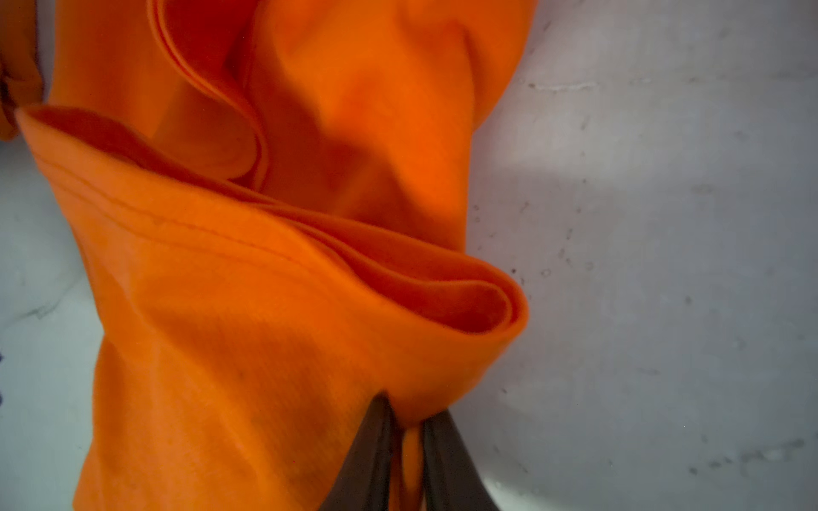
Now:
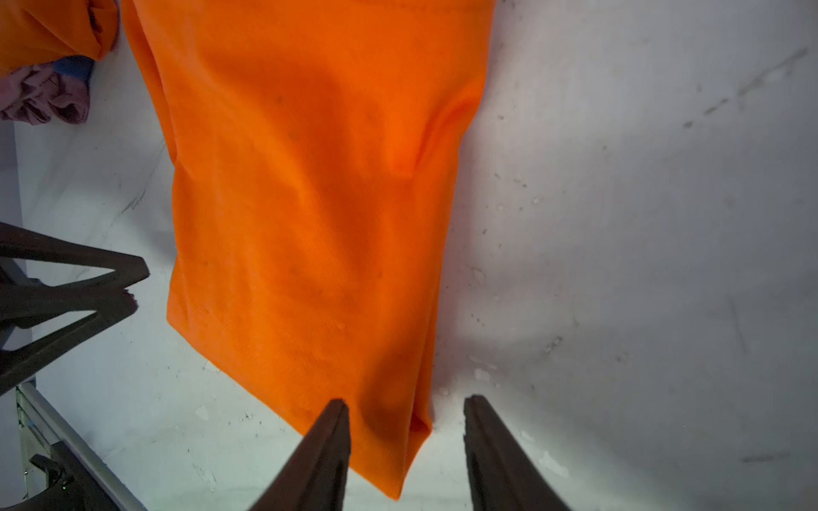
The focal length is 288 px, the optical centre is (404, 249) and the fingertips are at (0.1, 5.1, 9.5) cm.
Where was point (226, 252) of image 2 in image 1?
[163, 488]
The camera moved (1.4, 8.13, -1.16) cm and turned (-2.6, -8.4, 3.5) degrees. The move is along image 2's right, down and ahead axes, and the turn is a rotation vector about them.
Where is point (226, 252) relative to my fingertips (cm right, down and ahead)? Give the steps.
Same point in image 1: (163, 488)
Lens distortion: small
Corrected for the turn = (163, 488) rotated by (2.6, 8.4, -3.5) degrees = (246, 457)
Disparity in y = 457 - 252 = 205 px
Pixels from centre = 457 - 249 = 208 px
Depth = (focal length * move down - pixels from centre * move ahead) / disparity = (288 * 8.13 - 208 * (-1.16)) / 205 = (2341.44 - (-241.28)) / 205 = 2582.72 / 205 = 12.6 cm
Right of the camera = (x - centre x) * depth / focal length = (226 - 404) * 12.6 / 288 = -7.8 cm
Down from the camera = (y - centre y) * depth / focal length = (252 - 249) * 12.6 / 288 = 0.1 cm
From the fingertips = (right, down, depth) - fingertips = (-7.8, 0.1, 12.6) - (0.1, 5.1, 9.5) = (-7.9, -5.0, 3.1) cm
Between the fingers? no
